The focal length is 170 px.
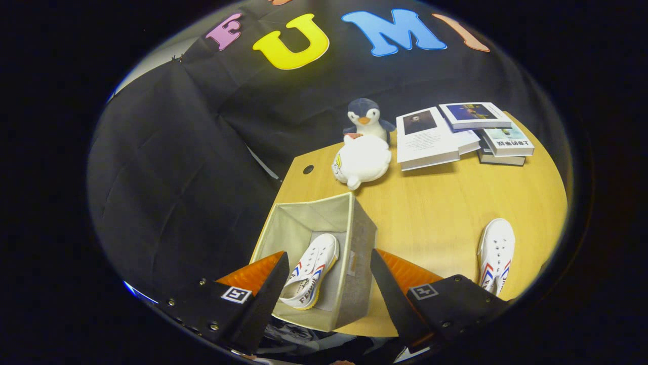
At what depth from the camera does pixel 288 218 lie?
1.166 feet

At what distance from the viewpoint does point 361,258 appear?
246 millimetres

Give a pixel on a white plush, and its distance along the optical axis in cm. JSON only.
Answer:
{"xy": [362, 160], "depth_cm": 43.0}

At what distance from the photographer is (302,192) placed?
0.634 meters

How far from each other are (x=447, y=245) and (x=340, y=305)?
25.4 cm

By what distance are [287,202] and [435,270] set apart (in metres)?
0.571

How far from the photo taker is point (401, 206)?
38.3 centimetres

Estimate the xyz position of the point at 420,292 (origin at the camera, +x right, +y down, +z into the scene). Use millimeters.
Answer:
(50, 65, 63)

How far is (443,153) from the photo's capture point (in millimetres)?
312

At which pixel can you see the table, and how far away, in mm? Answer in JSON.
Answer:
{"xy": [436, 203], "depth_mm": 334}

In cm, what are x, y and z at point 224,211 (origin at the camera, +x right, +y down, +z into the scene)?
(-54.6, 13.2, 74.1)

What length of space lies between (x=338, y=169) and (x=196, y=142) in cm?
75.0

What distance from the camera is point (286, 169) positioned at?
1041 millimetres

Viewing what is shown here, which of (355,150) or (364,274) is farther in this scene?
(355,150)

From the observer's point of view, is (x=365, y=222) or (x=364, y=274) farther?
(x=365, y=222)

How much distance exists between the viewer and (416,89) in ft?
1.619

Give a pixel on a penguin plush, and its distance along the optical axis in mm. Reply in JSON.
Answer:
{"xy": [365, 119], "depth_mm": 445}

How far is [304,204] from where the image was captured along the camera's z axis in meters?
0.312

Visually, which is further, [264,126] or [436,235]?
[264,126]

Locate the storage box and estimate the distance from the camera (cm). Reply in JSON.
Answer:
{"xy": [362, 238], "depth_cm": 26.4}

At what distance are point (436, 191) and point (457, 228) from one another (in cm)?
12.2
